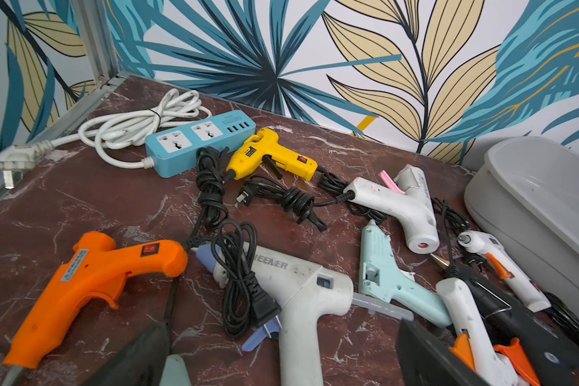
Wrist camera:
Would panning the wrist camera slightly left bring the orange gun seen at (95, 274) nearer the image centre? yes
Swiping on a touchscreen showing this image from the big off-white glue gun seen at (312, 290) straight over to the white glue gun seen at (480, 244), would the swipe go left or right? right
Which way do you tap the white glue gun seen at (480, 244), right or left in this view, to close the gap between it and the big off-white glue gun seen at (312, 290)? left
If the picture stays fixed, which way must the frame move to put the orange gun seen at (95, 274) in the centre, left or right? left
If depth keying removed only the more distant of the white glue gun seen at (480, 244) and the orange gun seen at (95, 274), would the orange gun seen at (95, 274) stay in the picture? yes
